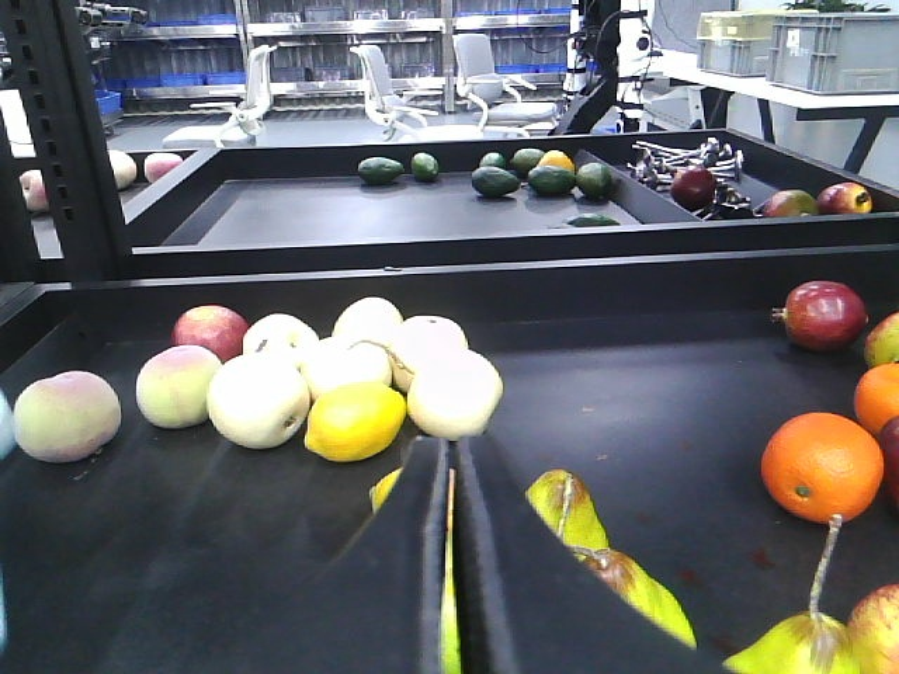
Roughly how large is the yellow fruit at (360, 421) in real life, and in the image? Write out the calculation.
True span ~ 8.0 cm
Edges: (308, 421), (402, 421)
Apparent span = 402 - 308 = 94 px
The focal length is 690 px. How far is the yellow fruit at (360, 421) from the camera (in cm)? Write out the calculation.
Distance = focal length * true span / apparent span = 690 * 8.0 / 94 = 58.7 cm
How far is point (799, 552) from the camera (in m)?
0.48
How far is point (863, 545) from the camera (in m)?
0.48
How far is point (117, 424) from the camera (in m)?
0.63
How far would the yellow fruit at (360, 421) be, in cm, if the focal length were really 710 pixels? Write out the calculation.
Distance = focal length * true span / apparent span = 710 * 8.0 / 94 = 60.4 cm
